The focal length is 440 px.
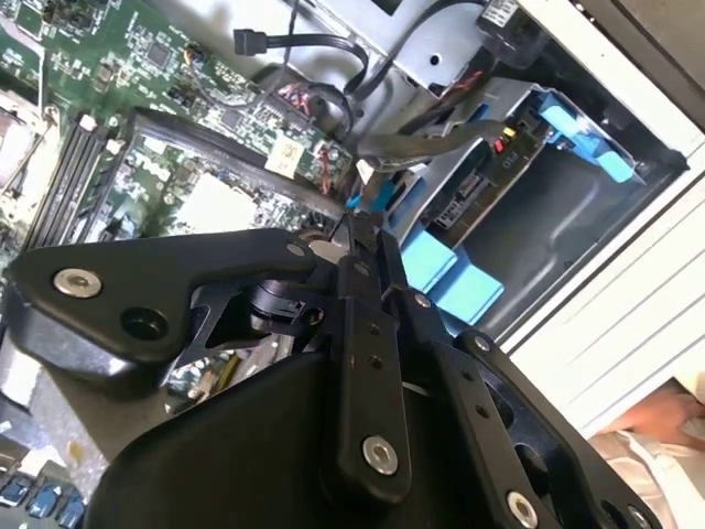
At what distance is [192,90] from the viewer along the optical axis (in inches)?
11.56

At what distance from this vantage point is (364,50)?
267 millimetres

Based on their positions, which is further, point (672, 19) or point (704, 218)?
point (704, 218)

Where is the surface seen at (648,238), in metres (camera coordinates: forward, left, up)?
(0.367, -0.252, 0.021)

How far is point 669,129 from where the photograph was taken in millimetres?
159

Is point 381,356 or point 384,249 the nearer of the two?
point 381,356

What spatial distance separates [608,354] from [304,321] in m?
0.415

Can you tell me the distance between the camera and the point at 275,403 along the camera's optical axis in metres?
0.073

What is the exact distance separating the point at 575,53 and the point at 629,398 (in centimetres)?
42.2

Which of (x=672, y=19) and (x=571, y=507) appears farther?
(x=672, y=19)

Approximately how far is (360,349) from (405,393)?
0.015m

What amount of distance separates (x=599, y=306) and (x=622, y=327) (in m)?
0.036

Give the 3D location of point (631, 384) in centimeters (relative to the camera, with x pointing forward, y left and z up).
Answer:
(43.7, -28.4, -12.2)

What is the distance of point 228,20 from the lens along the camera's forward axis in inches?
11.22

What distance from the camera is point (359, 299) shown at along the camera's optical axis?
104mm

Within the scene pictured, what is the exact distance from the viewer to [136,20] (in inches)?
10.85

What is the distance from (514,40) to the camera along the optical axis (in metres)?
0.171
